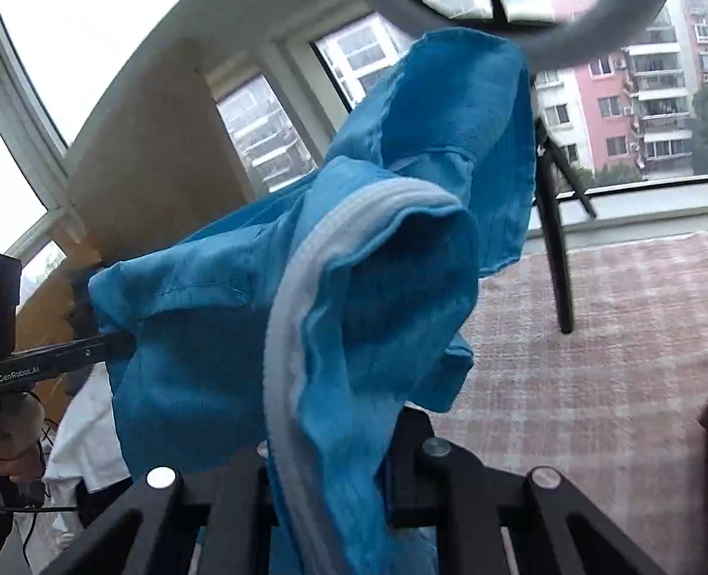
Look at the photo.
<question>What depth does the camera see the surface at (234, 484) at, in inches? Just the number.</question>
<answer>2.7</answer>
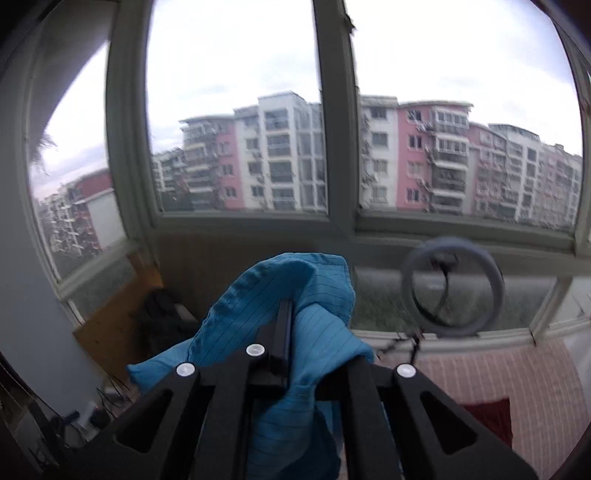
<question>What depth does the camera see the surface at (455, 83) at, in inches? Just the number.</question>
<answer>13.2</answer>
